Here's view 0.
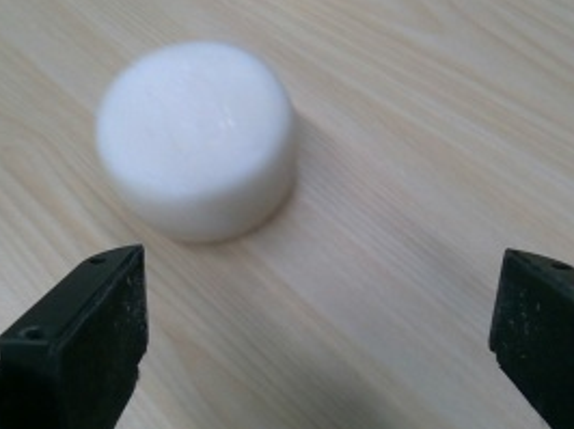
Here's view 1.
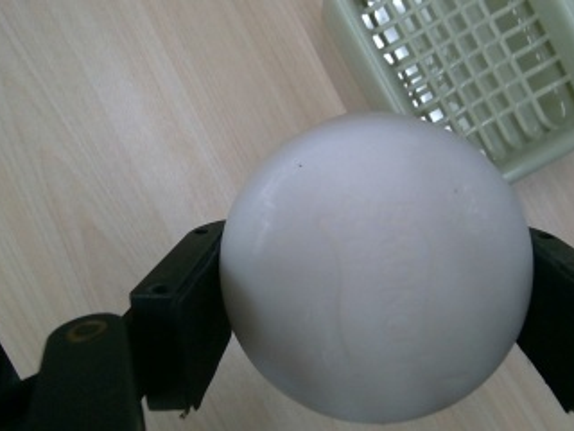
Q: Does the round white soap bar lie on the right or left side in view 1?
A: right
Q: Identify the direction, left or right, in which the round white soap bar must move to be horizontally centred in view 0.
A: right
